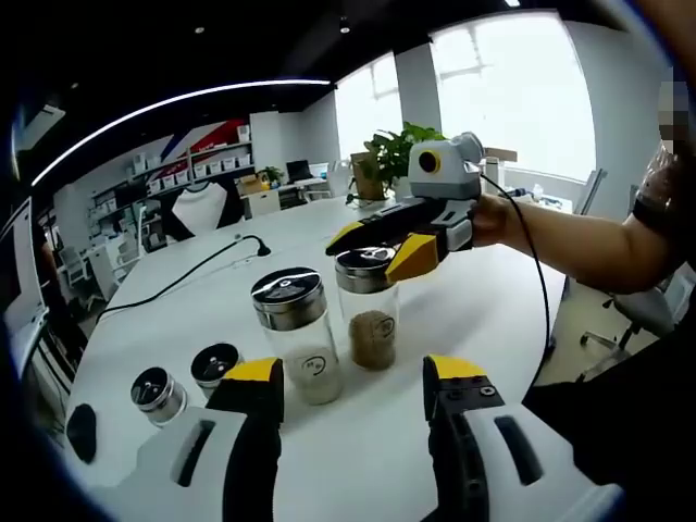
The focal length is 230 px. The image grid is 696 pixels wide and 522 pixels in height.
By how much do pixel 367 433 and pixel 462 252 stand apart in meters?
0.420

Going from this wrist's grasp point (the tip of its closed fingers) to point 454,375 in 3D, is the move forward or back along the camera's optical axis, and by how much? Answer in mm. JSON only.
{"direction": "back", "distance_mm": 43}

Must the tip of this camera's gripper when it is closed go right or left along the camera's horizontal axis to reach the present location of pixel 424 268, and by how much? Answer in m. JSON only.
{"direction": "right", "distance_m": 0.055}

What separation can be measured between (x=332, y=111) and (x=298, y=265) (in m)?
4.466

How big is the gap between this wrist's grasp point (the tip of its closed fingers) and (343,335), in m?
0.158

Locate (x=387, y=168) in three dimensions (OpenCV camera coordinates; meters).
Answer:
(0.136, -0.384, 0.903)

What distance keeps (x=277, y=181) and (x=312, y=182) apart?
51.1 cm

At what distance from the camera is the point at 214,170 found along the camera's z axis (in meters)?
3.888

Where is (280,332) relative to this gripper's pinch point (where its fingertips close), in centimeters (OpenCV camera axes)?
(-4.9, 0.0, 2.2)

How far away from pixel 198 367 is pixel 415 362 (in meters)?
0.206

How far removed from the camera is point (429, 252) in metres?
0.166

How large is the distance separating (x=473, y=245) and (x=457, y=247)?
92 mm

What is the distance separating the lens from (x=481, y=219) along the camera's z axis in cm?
23.2

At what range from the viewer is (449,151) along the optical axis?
0.645ft

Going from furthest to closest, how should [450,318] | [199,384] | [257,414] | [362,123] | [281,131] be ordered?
[281,131]
[362,123]
[450,318]
[199,384]
[257,414]

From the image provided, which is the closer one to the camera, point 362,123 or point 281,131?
point 362,123

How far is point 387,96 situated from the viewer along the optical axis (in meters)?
2.696

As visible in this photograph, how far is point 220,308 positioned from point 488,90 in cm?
271.8

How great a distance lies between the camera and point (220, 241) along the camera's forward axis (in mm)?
748

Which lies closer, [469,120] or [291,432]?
[291,432]

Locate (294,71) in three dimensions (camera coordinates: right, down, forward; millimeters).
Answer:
(-1077, -3311, 2908)

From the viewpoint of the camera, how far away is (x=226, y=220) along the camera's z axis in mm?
1044

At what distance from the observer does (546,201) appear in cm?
89.4

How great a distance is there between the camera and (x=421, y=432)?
145 mm

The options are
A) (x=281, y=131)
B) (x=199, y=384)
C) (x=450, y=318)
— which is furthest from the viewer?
(x=281, y=131)

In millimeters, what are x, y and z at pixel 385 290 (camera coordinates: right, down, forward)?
(24, 25, 182)
